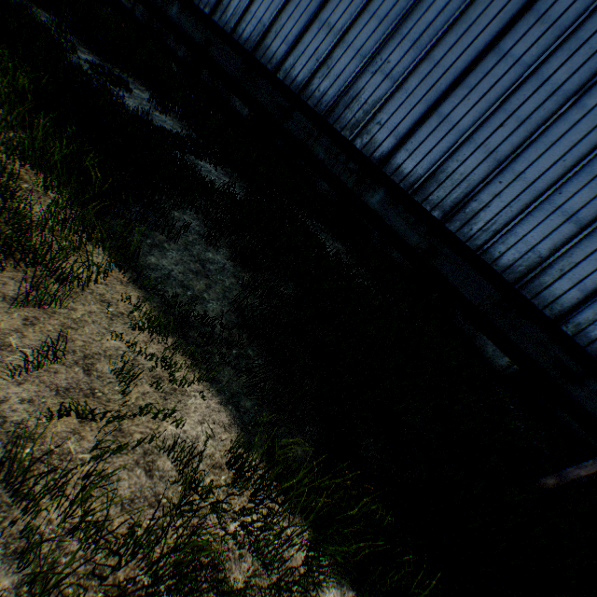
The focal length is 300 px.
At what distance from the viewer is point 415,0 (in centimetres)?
963

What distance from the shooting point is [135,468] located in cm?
230

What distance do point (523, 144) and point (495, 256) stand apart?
130 inches

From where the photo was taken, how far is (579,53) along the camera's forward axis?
8.25 m

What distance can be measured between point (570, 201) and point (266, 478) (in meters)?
10.7

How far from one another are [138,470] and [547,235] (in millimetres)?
10997

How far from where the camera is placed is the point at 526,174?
28.8 feet

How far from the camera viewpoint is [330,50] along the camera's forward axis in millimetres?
10742

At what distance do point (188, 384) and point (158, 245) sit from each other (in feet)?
7.27

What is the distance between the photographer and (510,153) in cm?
890

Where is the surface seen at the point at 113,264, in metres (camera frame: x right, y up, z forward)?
(-2.08, 0.38, 3.36)

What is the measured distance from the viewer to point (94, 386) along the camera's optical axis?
8.27 feet

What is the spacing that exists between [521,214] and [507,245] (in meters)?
0.95

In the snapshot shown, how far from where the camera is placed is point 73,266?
288 cm

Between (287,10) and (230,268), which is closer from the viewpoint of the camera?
(230,268)

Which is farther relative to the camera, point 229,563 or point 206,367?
point 206,367

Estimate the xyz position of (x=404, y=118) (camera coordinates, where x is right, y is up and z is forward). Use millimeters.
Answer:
(3530, 6019, 9953)

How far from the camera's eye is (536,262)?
8742 millimetres

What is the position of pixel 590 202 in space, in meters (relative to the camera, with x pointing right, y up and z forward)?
(8.08, 2.64, 8.25)

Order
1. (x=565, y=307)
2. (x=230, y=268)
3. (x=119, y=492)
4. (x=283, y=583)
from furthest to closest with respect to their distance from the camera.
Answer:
(x=565, y=307), (x=230, y=268), (x=283, y=583), (x=119, y=492)

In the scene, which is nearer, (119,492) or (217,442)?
(119,492)

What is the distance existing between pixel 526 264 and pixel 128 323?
1035 cm

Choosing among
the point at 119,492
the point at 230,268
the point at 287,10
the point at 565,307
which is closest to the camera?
the point at 119,492
